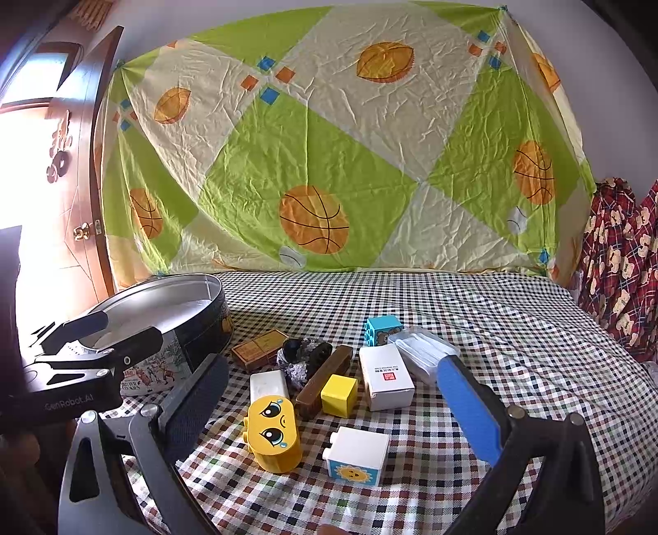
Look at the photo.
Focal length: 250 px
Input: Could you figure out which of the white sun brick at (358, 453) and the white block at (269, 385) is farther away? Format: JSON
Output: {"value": "white block"}
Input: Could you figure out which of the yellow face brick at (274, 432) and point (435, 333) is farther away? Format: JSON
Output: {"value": "point (435, 333)"}
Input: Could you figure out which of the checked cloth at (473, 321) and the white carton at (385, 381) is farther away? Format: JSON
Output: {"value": "checked cloth"}
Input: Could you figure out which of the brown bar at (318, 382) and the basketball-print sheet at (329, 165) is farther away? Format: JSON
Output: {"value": "basketball-print sheet"}
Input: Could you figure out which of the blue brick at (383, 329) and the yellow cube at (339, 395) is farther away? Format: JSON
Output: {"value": "blue brick"}
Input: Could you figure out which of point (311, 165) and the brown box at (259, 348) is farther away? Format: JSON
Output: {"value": "point (311, 165)"}
